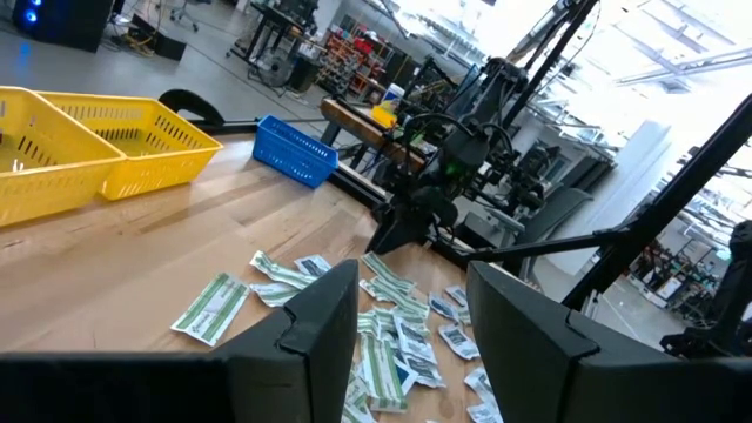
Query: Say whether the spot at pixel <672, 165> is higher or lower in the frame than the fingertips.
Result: In the frame, the spot at pixel <672, 165> appears higher than the fingertips.
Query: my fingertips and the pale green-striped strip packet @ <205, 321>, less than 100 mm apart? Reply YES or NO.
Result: NO
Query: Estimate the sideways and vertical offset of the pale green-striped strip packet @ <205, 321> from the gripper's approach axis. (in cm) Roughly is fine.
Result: Move the gripper 15 cm to the left and 13 cm down.
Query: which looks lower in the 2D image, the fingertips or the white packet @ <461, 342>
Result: The white packet @ <461, 342> is lower in the 2D image.
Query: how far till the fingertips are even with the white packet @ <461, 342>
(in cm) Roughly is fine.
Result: Around 31 cm forward.
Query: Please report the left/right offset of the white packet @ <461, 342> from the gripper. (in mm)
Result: Should be 97 mm to the right.
